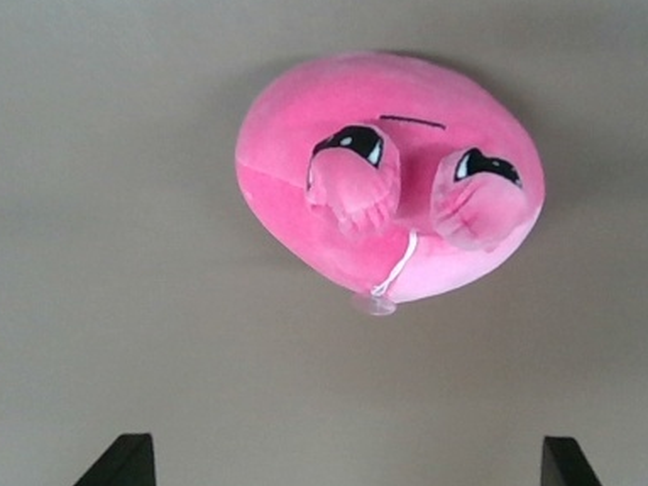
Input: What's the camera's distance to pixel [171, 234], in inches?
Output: Pixel [171, 234] sits 20.4 inches from the camera.
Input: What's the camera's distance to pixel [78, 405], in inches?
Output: Pixel [78, 405] sits 23.1 inches from the camera.
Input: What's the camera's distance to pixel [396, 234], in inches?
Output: Pixel [396, 234] sits 13.6 inches from the camera.
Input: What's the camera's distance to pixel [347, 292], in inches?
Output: Pixel [347, 292] sits 20.5 inches from the camera.
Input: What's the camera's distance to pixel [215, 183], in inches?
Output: Pixel [215, 183] sits 19.6 inches from the camera.
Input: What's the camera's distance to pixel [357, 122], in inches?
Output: Pixel [357, 122] sits 13.6 inches from the camera.
